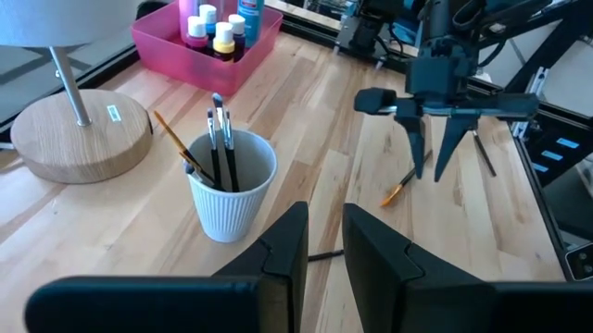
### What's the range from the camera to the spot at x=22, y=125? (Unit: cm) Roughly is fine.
Its depth is about 34 cm.

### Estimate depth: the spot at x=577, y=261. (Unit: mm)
About 395 mm from the camera.

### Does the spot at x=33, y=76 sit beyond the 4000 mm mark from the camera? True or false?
false

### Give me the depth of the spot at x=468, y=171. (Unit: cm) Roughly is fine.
The depth is 51 cm.

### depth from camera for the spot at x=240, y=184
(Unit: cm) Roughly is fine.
Estimated at 33 cm.

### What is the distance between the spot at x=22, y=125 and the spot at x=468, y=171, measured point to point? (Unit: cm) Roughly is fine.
About 63 cm.

